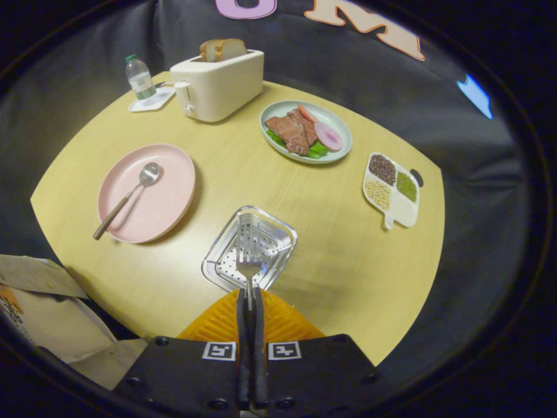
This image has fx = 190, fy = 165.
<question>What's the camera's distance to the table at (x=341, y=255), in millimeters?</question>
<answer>310 mm</answer>
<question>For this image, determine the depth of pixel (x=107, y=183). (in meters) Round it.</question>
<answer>0.26 m</answer>
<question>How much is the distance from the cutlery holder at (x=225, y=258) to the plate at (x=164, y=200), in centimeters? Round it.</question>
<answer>16 cm</answer>
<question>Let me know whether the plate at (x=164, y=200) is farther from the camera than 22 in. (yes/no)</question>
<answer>no</answer>
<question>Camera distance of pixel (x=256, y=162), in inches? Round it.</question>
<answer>14 in</answer>
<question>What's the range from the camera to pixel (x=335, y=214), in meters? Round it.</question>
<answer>0.33 m</answer>
